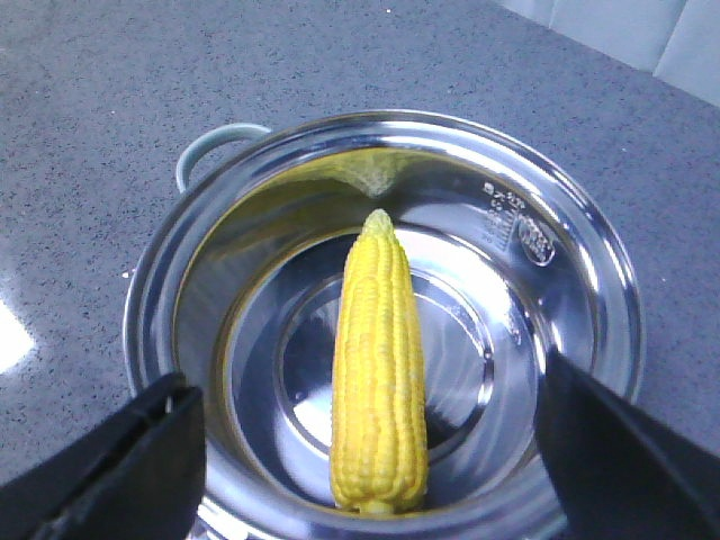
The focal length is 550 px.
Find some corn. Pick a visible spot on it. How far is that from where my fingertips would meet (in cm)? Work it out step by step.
Where the fingertips would meet: pixel (370, 409), depth ~ 11.7 cm
Corn: pixel (378, 450), depth ~ 25.6 cm
Ahead = object depth - fingertip depth = 25.6 - 11.7 = 13.9 cm
Right of the fingertips ~ 0.7 cm
Down from the fingertips ~ 5.7 cm
Distance = sqrt(ahead**2 + right**2 + down**2) = sqrt(13.9**2 + 0.7**2 + 5.7**2) = 15.0 cm
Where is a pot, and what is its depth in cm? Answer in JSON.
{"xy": [523, 275], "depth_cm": 32.5}
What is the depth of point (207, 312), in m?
0.309
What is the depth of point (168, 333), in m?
0.264
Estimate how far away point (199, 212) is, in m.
0.292
